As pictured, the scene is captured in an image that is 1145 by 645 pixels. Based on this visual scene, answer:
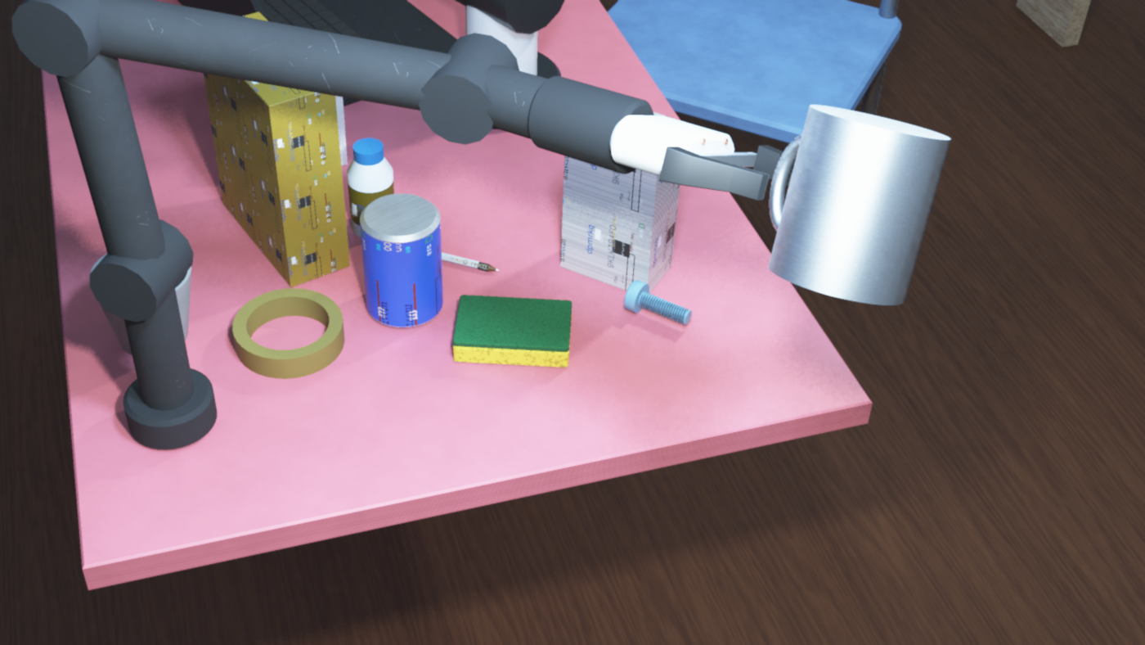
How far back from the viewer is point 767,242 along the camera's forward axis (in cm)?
263.6

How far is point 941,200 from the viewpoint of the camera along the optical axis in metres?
2.75

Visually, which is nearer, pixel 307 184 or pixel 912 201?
pixel 912 201

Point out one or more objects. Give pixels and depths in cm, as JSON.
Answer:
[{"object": "mug", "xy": [854, 204], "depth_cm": 87.5}, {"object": "bolt", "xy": [653, 304], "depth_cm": 138.5}]

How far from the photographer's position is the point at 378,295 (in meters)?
1.35

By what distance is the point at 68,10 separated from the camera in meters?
0.98

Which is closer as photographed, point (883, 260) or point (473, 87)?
point (883, 260)

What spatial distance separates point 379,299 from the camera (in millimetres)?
1354

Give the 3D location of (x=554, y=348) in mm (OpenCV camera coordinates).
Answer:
(-16, 24, 1322)

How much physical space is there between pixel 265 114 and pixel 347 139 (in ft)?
1.06

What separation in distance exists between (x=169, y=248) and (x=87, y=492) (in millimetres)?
224

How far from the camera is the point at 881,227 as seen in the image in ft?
2.88

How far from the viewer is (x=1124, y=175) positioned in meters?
2.84

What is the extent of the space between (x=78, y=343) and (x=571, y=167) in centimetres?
48.9

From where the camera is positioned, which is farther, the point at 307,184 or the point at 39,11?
the point at 307,184

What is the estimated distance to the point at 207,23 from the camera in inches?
39.88

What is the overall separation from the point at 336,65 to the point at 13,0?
2504 millimetres

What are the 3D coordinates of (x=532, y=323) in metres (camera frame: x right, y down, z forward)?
(-0.037, 0.001, 1.346)
